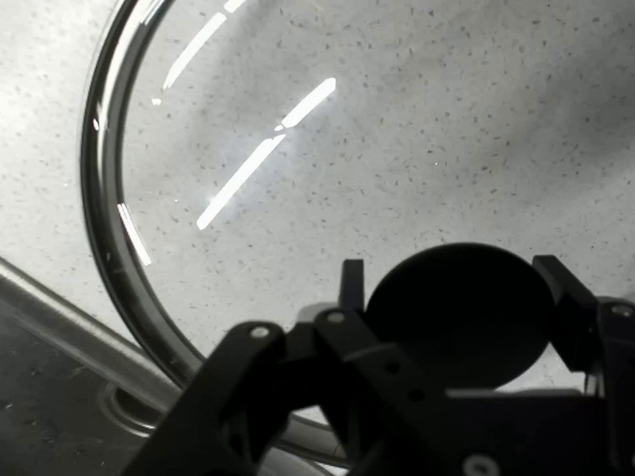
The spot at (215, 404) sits 9.4 centimeters from the camera.
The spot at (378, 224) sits 28.7 centimeters from the camera.
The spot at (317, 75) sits 24.4 centimeters from the camera.
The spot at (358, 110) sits 25.1 centimeters from the camera.
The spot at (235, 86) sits 25.1 centimeters from the camera.
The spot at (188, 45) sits 24.3 centimeters from the camera.
